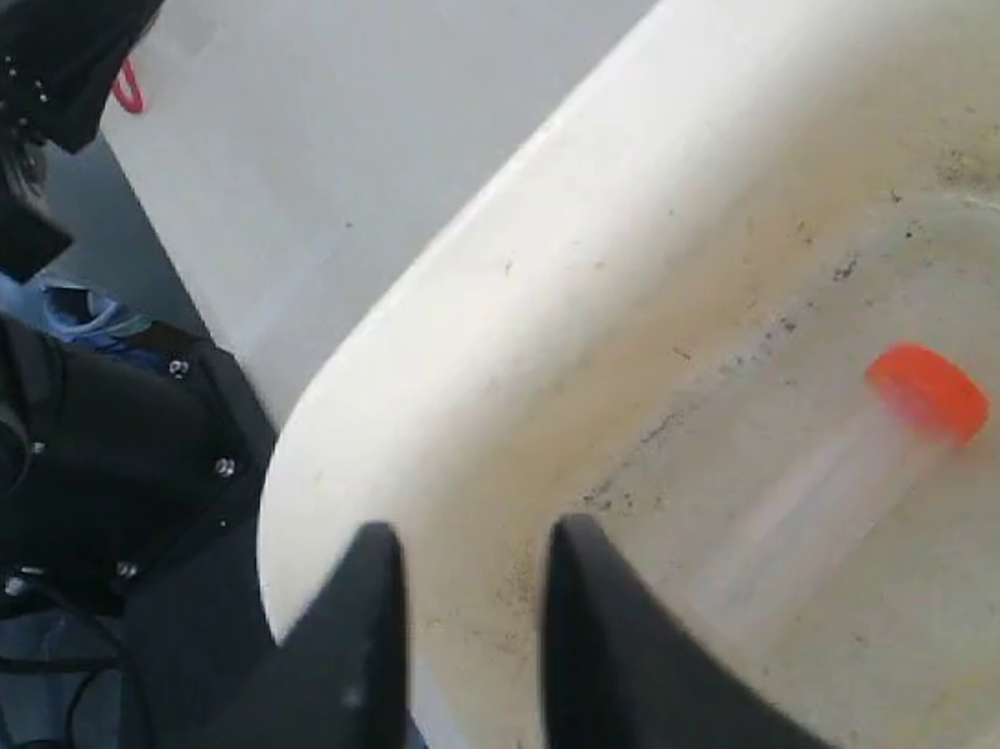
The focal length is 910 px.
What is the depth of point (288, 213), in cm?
50.4
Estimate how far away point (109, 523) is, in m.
0.37
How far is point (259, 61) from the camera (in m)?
0.57
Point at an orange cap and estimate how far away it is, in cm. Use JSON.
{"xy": [921, 384], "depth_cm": 29.8}
